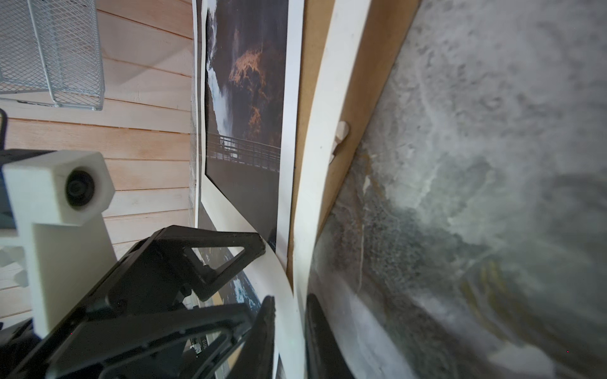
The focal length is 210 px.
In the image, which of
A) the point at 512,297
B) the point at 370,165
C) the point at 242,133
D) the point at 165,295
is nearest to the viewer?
the point at 512,297

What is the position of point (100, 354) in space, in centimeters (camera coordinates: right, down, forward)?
(-7.8, 6.6, 8.8)

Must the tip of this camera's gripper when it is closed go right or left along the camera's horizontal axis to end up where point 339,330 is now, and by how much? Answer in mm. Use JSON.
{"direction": "right", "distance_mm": 27}

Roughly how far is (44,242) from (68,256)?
0.67 inches

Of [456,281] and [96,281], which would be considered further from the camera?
[96,281]

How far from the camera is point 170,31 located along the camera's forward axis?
0.41m

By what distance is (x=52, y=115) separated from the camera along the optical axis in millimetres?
381

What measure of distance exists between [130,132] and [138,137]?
0.02m

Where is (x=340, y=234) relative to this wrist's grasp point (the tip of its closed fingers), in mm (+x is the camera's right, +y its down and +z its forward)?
(26, -28, 10)

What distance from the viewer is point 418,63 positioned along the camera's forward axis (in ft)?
0.23

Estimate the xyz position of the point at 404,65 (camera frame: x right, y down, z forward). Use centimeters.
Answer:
(4.1, -4.0, 7.5)

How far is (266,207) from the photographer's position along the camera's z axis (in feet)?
0.53

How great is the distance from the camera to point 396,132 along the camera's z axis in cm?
7.9

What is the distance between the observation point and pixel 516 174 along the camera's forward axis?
54 millimetres

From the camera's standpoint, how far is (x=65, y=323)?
10.9 cm

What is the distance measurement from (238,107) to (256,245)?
0.388 ft

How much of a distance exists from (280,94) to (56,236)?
140 millimetres

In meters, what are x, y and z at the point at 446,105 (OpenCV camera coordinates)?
(0.049, -0.023, 0.065)

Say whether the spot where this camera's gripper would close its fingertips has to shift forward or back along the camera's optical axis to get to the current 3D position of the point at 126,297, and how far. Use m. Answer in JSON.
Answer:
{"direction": "forward", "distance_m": 0.030}

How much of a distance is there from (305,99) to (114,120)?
484 millimetres

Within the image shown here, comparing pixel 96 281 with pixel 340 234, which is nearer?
pixel 340 234

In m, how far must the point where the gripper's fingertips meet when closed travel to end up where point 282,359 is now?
0.08

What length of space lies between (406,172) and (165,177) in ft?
1.86

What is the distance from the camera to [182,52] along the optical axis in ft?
1.43

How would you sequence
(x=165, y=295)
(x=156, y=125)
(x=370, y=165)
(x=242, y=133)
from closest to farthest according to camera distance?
(x=370, y=165), (x=165, y=295), (x=242, y=133), (x=156, y=125)

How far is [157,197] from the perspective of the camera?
21.03 inches

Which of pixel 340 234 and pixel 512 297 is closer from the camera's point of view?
pixel 512 297
